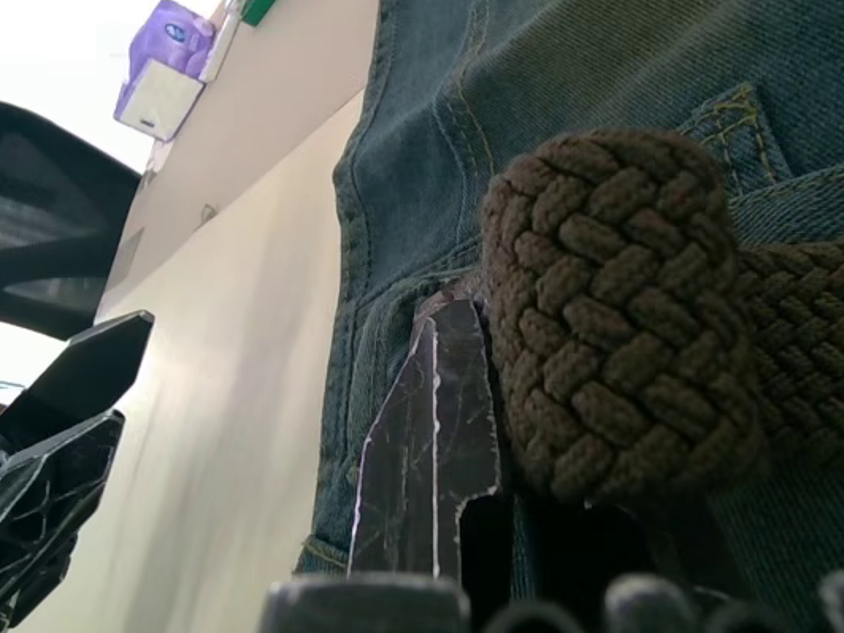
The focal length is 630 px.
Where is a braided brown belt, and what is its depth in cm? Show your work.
Location: (671, 359)
Edges: (721, 180), (721, 486)
Apparent size = 486 - 180 = 306 px
True size ~ 3.0 cm
Distance from the camera = focal length * true size / apparent size = 630 * 3.0 / 306 = 6.2 cm
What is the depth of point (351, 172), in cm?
25.3
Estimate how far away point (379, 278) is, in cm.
21.2
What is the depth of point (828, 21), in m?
0.109
